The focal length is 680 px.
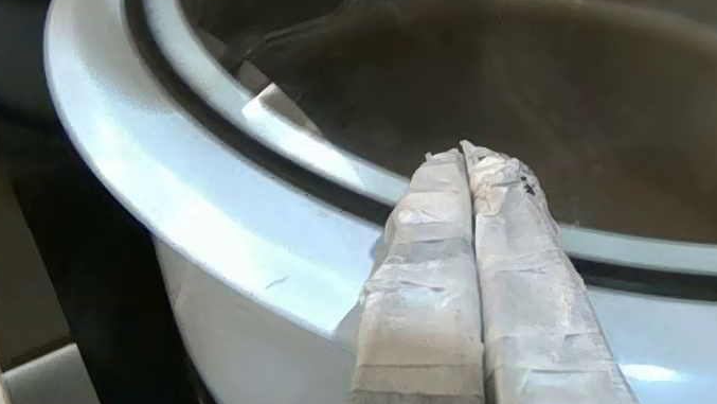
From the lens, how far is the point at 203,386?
223 millimetres

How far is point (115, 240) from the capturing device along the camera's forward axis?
0.277 m

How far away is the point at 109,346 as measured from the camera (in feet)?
0.779

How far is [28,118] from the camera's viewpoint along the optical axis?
1.109 ft

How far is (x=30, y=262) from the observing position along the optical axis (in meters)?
0.265

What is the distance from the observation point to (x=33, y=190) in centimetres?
29.6

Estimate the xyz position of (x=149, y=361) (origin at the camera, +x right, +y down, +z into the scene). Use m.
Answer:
(-0.069, 0.053, 0.234)

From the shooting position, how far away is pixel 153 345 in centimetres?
23.8

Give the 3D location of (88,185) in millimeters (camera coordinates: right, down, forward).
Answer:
(-116, -7, 305)

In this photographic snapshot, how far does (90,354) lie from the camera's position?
0.234m

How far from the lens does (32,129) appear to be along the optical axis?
0.330 metres
